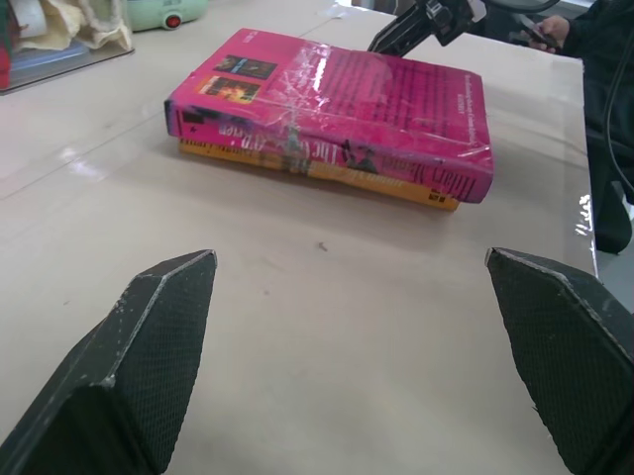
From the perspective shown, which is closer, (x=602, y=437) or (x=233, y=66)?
(x=602, y=437)

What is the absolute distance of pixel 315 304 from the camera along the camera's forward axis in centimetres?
21.6

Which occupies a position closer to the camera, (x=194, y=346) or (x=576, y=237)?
(x=194, y=346)

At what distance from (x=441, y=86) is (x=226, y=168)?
0.196 m

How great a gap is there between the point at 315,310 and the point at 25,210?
0.200 metres

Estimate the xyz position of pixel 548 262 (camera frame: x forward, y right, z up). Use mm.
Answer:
(82, 49, -5)

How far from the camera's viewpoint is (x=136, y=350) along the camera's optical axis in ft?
0.198

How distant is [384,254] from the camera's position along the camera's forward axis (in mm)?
254

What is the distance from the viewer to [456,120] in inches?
11.66

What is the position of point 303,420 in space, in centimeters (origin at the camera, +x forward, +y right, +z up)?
(16.8, -0.5, -7.8)

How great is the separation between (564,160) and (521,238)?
15.6cm

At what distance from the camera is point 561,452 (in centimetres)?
7.0

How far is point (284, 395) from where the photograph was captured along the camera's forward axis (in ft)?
0.578

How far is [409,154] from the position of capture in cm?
26.1

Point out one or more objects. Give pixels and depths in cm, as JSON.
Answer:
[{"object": "yellow-orange book", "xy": [327, 172], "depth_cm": 28.4}]

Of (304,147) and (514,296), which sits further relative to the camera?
(304,147)

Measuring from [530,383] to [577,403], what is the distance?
0.014 metres

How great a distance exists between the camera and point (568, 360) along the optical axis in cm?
6.9
